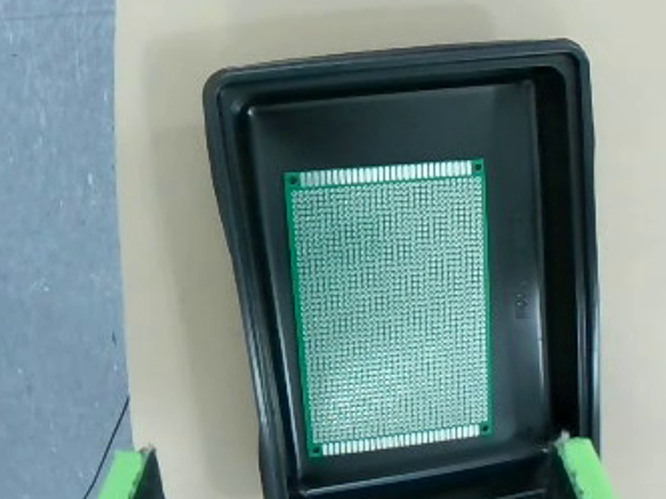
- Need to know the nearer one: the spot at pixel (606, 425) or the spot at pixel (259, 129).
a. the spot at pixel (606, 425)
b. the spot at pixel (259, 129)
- b
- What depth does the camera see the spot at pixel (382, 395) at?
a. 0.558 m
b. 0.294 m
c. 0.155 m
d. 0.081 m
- b
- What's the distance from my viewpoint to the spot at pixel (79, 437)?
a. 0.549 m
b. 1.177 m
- b
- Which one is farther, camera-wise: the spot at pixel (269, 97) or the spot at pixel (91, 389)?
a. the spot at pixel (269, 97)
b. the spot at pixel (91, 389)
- b
